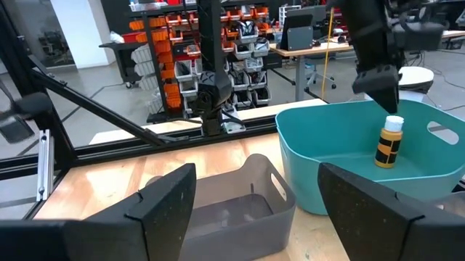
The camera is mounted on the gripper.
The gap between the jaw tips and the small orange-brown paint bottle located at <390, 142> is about seventeen inches.
